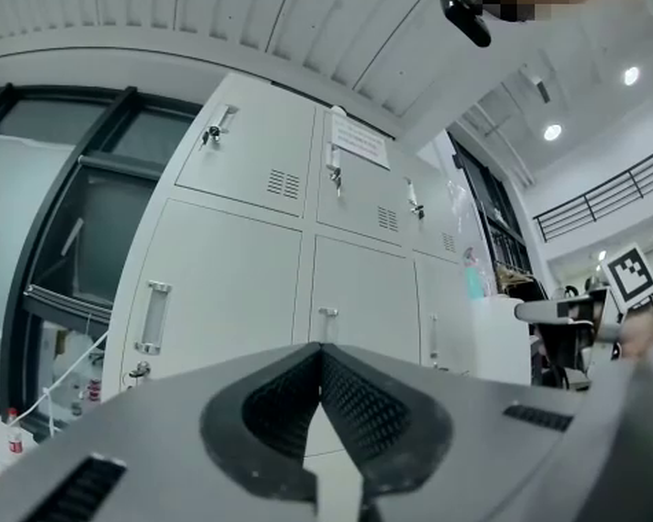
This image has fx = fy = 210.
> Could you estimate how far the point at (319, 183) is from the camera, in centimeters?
It's roughly 46.7 cm from the lens.
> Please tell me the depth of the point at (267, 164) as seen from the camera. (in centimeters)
Its depth is about 41.5 cm.
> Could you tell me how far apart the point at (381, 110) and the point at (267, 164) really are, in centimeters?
It's about 160.5 cm.
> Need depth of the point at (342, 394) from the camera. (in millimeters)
Close to 87 mm.
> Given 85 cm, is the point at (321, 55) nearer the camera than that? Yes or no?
No
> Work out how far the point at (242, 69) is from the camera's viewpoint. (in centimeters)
About 99.5 cm from the camera.
